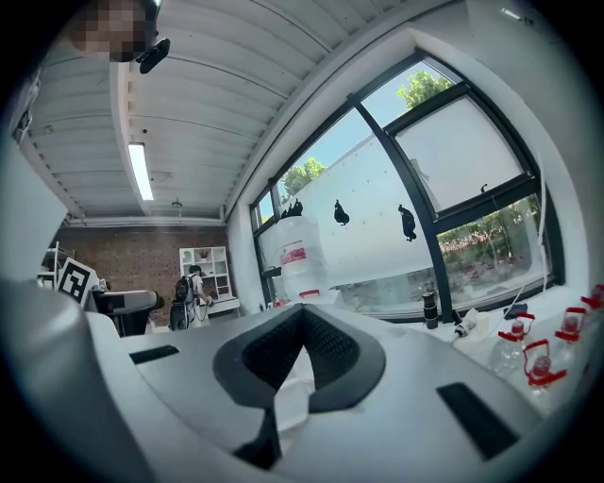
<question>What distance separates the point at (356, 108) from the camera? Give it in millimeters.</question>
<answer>1093 millimeters.</answer>
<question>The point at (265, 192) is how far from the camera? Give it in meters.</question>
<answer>2.669 meters.</answer>
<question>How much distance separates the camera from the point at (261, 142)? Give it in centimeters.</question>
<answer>179.4 centimeters.</answer>
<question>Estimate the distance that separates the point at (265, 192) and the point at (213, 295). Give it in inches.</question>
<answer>102.6 inches.</answer>
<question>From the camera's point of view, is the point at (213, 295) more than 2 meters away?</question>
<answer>Yes.</answer>
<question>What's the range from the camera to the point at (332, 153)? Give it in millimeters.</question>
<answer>1453 millimeters.</answer>
